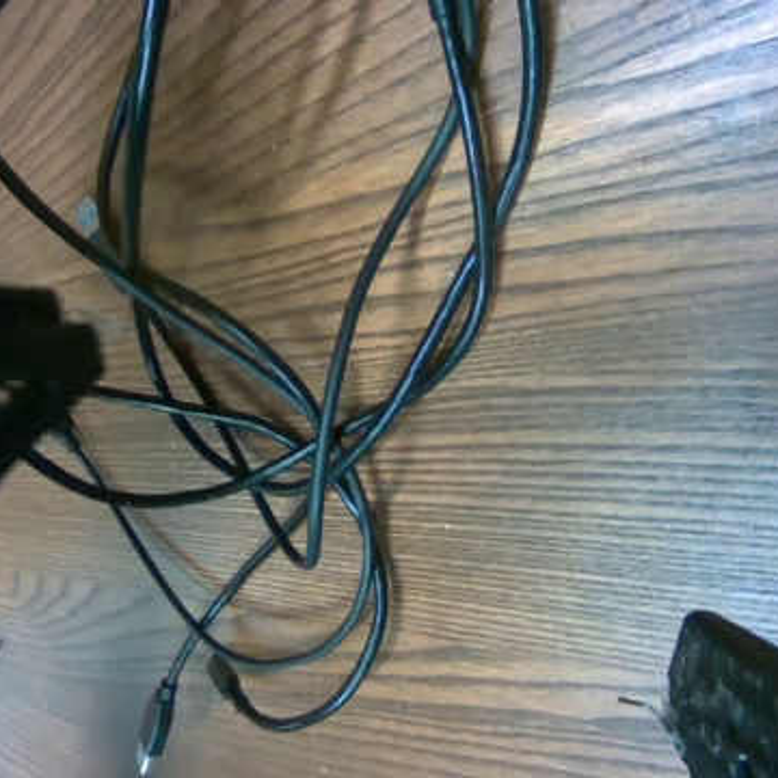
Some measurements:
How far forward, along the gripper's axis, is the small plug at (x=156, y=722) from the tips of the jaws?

approx. 0.189 m

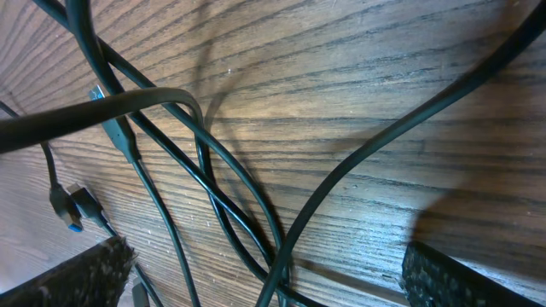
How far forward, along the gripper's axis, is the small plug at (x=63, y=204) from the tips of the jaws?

approx. 0.107 m

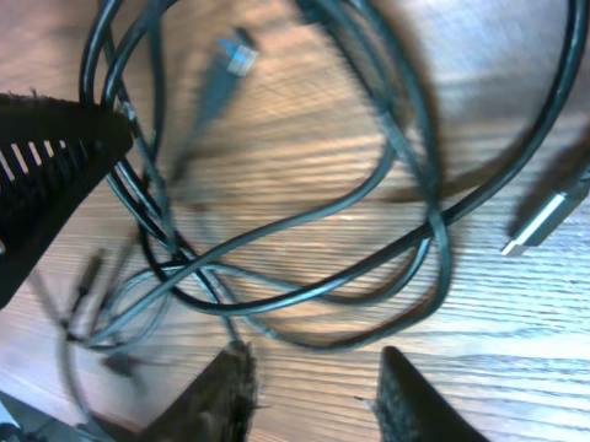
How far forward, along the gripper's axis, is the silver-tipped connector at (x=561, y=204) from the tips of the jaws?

approx. 0.039 m

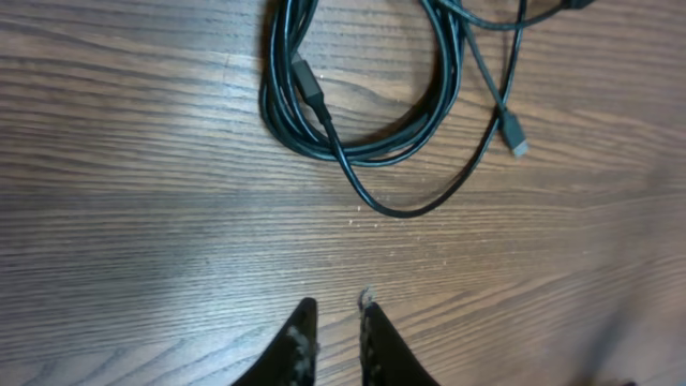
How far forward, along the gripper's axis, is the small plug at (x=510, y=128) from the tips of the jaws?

approx. 0.189 m

